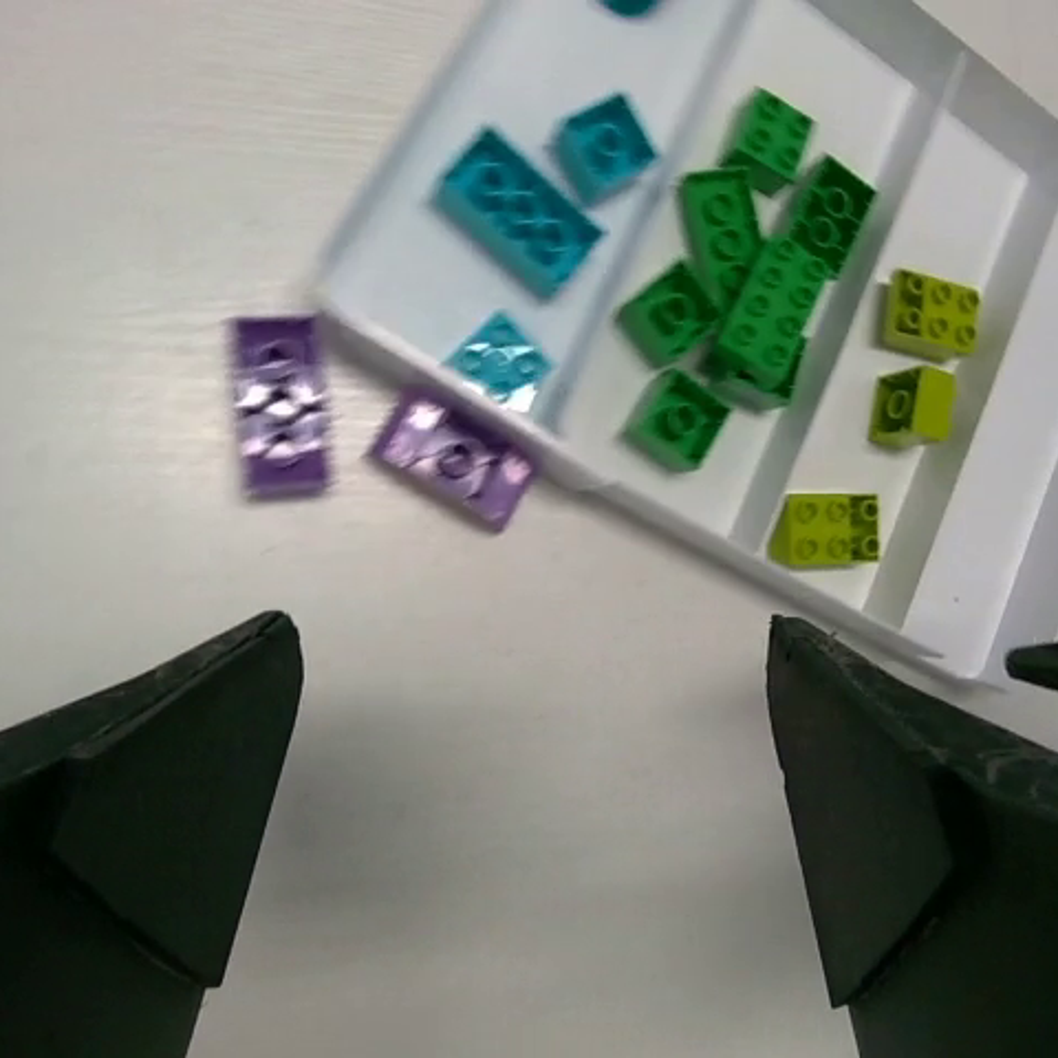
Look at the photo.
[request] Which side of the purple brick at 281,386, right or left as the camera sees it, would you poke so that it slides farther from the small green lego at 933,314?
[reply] Right
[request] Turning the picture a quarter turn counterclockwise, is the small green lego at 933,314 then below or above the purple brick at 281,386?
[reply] Above
